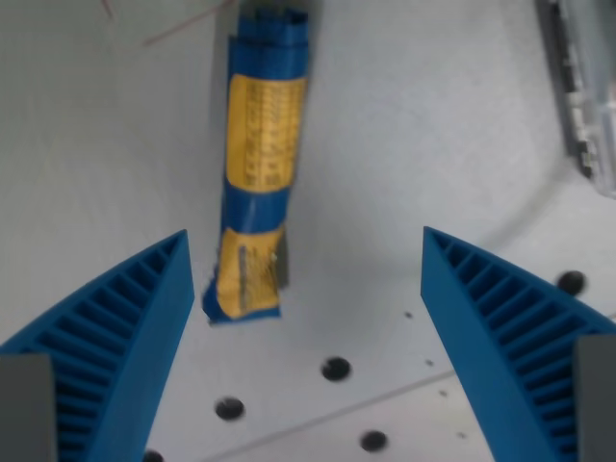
Tell me the distance from the viewpoint to the spot at pixel <356, 239>.
(A) 12.3 inches
(B) 17.9 inches

A

distance camera the spot at pixel <357, 68>
(A) 10.8 inches
(B) 5.9 inches

A

From the camera, how far is the spot at pixel <502, 91>?
(A) 11.1 inches
(B) 26.6 inches
(C) 41.3 inches
(D) 17.2 inches

A

distance from camera to the spot at pixel <445, 166>?
(A) 11.7 inches
(B) 7.9 inches

A

